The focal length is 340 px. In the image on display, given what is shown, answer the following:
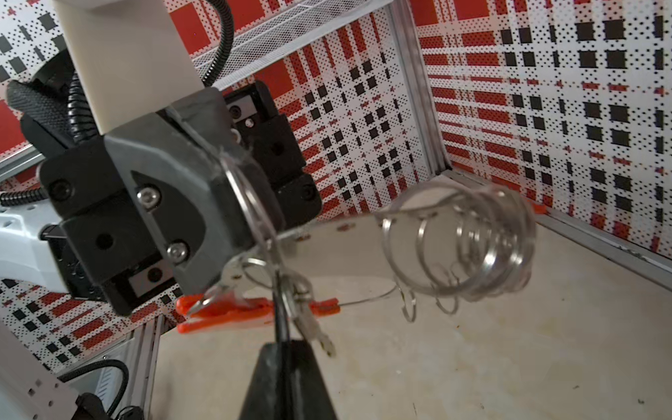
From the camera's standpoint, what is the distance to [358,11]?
0.566 metres

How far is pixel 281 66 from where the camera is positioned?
2.133ft

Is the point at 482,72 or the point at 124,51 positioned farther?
the point at 482,72

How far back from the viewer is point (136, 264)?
0.129 meters

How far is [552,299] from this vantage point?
501 millimetres

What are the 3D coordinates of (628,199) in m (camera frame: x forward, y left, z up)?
(0.533, -0.395, 0.018)

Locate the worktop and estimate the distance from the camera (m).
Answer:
[527,378], 0.436 m

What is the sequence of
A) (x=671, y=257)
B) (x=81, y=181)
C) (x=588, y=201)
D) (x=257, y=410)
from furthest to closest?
(x=588, y=201), (x=671, y=257), (x=81, y=181), (x=257, y=410)

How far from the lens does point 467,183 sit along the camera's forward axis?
2.528 ft

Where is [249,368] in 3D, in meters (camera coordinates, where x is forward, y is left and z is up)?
(0.558, 0.145, -0.241)

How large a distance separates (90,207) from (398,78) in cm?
73.5

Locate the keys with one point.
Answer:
(310, 326)

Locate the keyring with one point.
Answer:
[297,288]

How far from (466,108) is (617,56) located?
27.8cm

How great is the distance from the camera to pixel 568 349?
1.470ft

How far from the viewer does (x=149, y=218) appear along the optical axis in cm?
11.4

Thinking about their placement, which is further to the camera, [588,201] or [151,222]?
[588,201]

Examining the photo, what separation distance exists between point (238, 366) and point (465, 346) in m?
0.347

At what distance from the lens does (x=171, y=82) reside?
0.134 metres

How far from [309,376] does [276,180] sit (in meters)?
0.094
